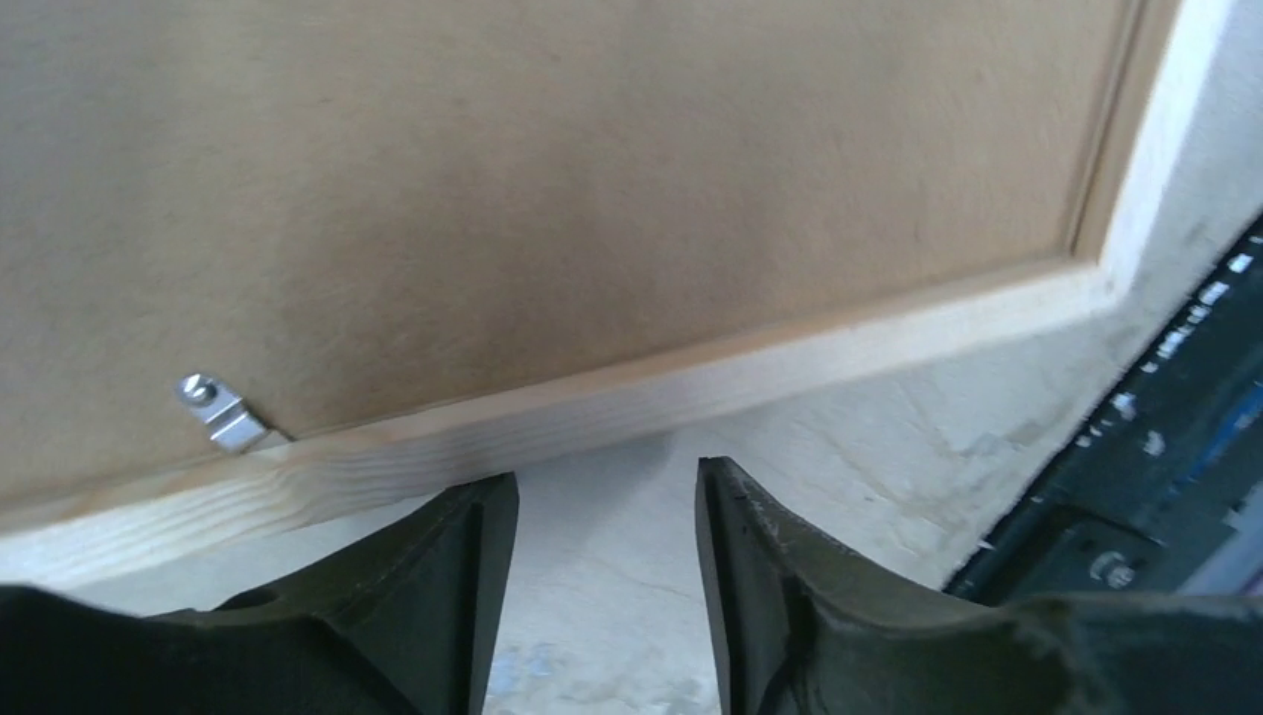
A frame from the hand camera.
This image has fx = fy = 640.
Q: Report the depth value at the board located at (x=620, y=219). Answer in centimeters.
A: Looks like 13.0 cm.
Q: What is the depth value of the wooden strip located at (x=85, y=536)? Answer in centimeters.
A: 11.9 cm.
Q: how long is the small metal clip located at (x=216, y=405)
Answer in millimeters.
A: Roughly 18 mm.
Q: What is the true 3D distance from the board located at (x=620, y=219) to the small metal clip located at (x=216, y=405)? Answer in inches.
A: Best guess: 3.4 in.
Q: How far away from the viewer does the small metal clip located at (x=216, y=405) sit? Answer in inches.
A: Its depth is about 4.8 in.
